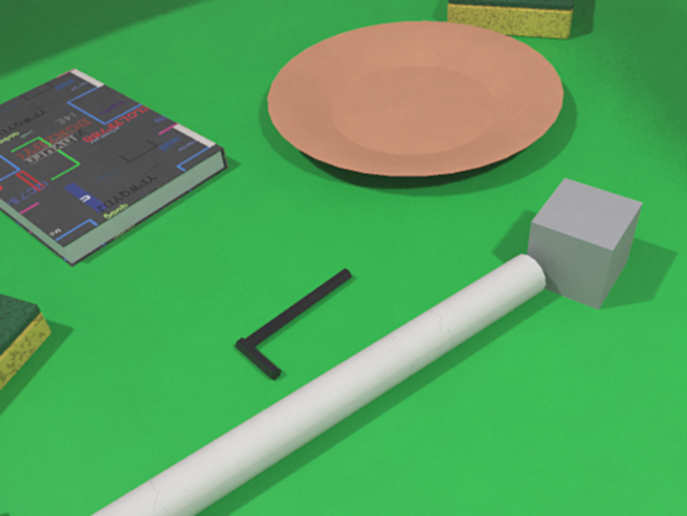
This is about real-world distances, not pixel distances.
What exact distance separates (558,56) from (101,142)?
0.39 m

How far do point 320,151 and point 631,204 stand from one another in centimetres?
21.6

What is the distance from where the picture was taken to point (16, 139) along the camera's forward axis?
56.9 cm

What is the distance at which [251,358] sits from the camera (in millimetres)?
411

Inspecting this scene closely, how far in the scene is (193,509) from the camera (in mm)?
337

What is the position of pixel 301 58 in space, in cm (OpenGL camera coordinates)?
(-3.6, 16.8, -62.6)

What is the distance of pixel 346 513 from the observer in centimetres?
34.6

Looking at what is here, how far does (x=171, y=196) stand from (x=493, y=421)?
0.28 m

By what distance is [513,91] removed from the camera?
585 mm

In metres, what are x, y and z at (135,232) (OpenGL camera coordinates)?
(-0.142, 0.017, -0.506)

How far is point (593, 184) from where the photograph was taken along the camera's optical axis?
509 mm

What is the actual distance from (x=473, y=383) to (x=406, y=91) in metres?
0.29

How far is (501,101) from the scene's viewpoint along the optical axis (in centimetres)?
58.3

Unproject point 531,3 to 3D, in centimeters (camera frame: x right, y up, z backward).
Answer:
(16.4, 22.1, -64.4)

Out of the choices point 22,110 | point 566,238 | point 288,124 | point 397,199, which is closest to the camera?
point 566,238

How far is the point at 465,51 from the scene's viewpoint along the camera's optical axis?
0.63m

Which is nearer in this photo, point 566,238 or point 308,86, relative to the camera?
point 566,238

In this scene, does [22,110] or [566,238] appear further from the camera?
[22,110]

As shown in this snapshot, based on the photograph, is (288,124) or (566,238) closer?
(566,238)

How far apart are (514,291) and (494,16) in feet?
1.13

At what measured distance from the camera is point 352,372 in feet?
1.23

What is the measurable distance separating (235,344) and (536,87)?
1.047 ft

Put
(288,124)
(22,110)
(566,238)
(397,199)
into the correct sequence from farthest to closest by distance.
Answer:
(22,110) > (288,124) > (397,199) > (566,238)
